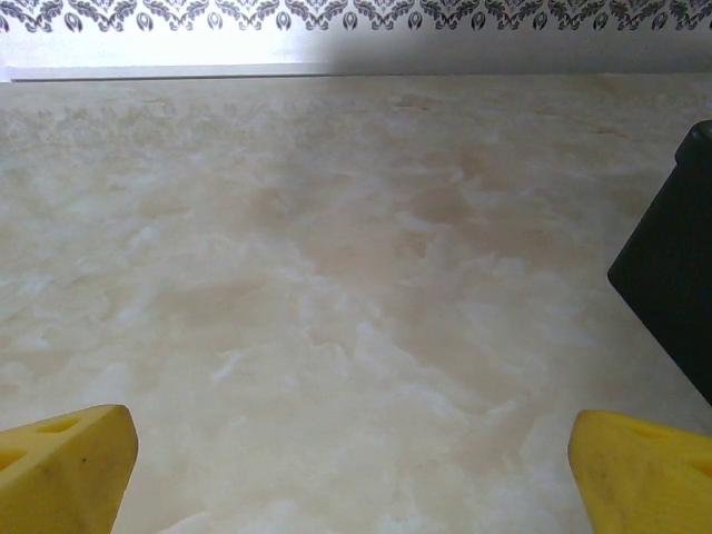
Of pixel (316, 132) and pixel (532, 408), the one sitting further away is pixel (316, 132).
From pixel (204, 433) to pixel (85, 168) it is 0.221 m.
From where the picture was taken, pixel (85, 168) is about 0.296 m away.
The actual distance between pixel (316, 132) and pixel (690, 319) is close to 0.260 m.
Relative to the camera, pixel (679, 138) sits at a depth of 0.343 m.
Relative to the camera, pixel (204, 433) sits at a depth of 0.171 m.
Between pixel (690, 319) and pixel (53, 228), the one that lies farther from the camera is pixel (53, 228).
